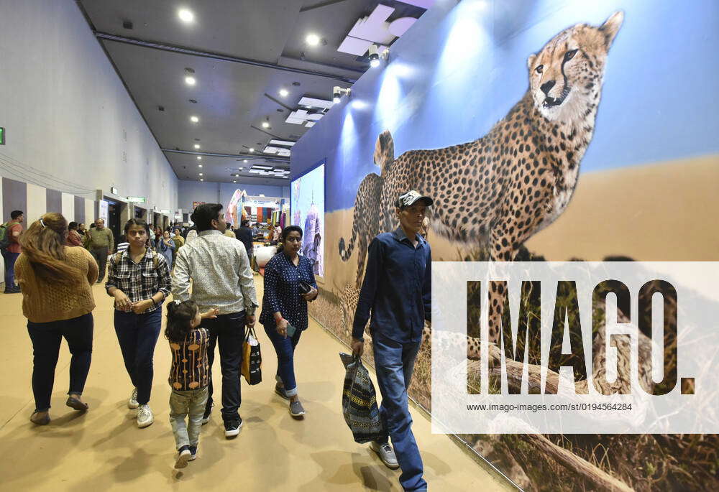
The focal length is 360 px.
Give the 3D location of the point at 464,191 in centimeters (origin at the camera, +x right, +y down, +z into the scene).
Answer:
(73, -38, 252)

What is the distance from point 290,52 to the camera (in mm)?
7273

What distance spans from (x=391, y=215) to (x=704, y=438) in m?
2.48

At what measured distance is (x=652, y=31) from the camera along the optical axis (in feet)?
4.77

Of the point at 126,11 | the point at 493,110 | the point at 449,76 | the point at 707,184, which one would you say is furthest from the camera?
the point at 126,11

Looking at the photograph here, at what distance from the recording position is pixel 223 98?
31.6 feet

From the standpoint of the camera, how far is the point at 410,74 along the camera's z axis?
317cm

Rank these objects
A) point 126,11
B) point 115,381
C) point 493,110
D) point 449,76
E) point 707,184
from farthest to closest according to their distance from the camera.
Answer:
point 126,11 > point 115,381 > point 449,76 > point 493,110 > point 707,184

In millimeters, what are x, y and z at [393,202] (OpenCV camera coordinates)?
(318, -401, 3391)

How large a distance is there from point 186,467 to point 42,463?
84 cm

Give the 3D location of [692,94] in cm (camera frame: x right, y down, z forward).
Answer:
(122, -55, 133)

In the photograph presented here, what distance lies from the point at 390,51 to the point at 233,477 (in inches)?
145

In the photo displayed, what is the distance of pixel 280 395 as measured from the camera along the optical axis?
319 cm

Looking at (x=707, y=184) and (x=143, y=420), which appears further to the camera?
(x=143, y=420)

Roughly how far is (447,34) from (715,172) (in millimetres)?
2029

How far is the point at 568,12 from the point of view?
5.90ft

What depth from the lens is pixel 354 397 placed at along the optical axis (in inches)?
80.4

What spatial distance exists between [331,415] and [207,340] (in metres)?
1.23

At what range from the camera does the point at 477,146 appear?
2426 mm

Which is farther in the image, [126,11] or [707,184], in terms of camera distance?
[126,11]

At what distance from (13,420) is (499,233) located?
11.7 feet

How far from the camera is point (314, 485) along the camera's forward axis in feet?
6.75

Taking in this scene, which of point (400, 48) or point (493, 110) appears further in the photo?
point (400, 48)
